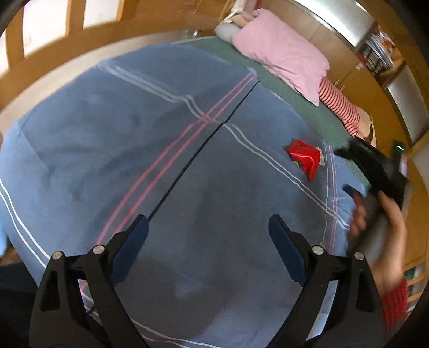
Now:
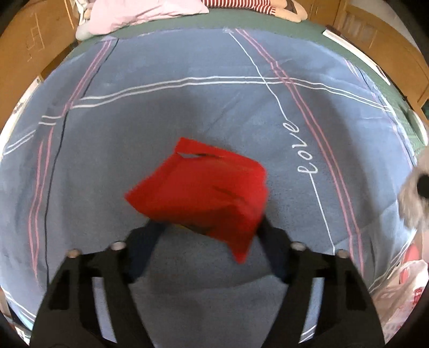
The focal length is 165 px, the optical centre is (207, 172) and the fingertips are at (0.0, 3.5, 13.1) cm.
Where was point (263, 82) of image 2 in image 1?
[325, 209]
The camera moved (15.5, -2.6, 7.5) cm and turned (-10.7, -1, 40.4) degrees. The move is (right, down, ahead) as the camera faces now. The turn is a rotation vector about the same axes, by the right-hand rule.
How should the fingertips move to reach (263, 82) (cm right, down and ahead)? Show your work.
Same point in image 1: (325, 209)
Lens distortion: too large to triangulate
Estimated depth ~ 19.2 cm
Right of the camera ~ 7.6 cm
Down from the camera ~ -12.3 cm
From the fingertips = (right, down, depth) - fingertips = (7.6, -12.3, 19.2) - (0.0, 3.5, 13.1) = (7.6, -15.8, 6.1) cm
If I closed now, would that point be between the fingertips? no
